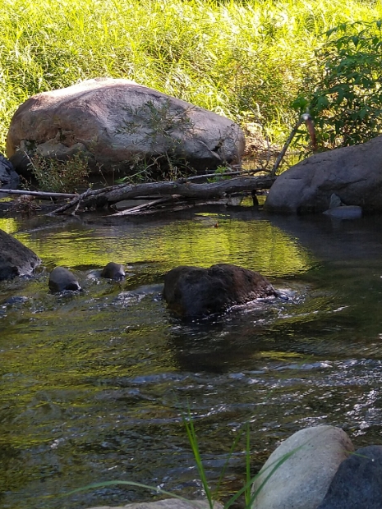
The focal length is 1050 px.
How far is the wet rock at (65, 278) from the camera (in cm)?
578.9
